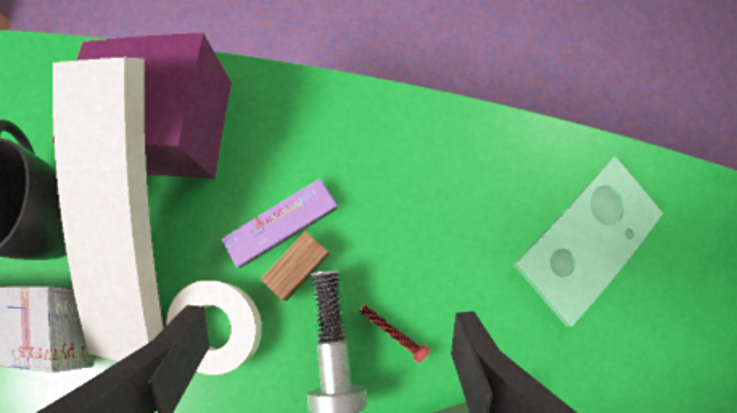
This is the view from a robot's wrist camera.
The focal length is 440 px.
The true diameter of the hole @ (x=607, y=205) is 3.1 centimetres.
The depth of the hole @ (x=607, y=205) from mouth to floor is 0.4 centimetres.
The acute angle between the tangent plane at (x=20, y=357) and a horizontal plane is 0°.
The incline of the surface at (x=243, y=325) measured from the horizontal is 0°.
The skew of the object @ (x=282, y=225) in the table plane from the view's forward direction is 57°.
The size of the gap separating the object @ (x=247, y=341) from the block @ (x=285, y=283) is 1.7 centimetres.
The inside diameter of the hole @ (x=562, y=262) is 2.1 centimetres.
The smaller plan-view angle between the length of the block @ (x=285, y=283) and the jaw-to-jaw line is 49°.
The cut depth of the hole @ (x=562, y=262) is 0.5 centimetres.
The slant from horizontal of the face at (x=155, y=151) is 89°.
